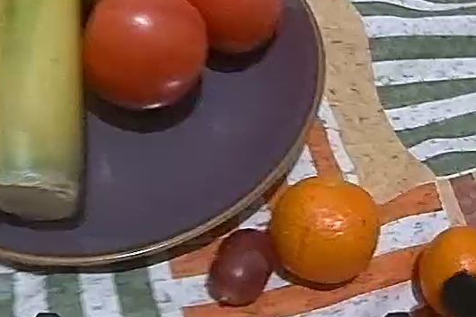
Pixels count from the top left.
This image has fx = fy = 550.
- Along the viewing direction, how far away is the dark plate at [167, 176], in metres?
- 0.200 m.
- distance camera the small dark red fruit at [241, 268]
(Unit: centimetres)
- 17.0 cm.
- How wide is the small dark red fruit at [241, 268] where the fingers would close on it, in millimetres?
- 19 mm.
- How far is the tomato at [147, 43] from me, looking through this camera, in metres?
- 0.184 m.
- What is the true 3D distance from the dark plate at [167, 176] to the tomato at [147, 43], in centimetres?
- 4.9 cm.
